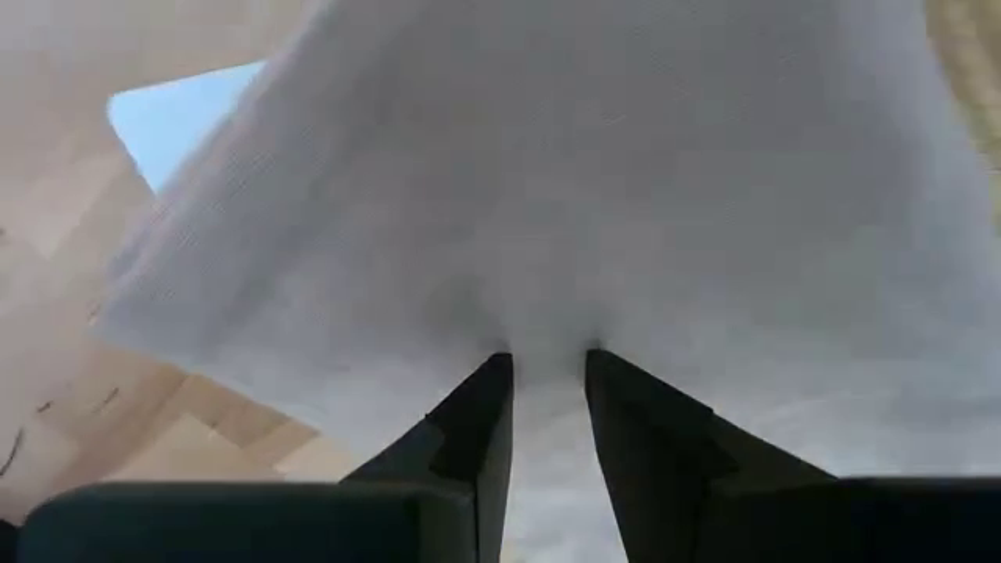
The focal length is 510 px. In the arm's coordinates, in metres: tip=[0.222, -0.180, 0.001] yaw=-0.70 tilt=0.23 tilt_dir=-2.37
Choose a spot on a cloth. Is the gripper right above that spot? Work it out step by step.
Cloth: pixel (665, 179)
Where the gripper would land: (550, 357)
Offset right in the picture ≈ 0.019 m
Offset up in the picture ≈ 0.042 m
Picture right, in the arm's axes = (cos(yaw), sin(yaw)) = (cos(-0.70), sin(-0.70)) = (0.765, -0.644)
Picture up, in the arm's axes = (-sin(yaw), cos(yaw)) = (0.644, 0.765)
Move = offset right × picture right + offset up × picture up = 0.019 × (0.765, -0.644) + 0.042 × (0.644, 0.765) = (0.042, 0.020) m
Target = tip + move = (0.222, -0.180) + (0.042, 0.020) = (0.264, -0.160) m
Distance to move = √(0.042² + 0.020²) = 0.047 m
Lined up (within 0.02 m)? 0.047 ≥ 0.02, so no
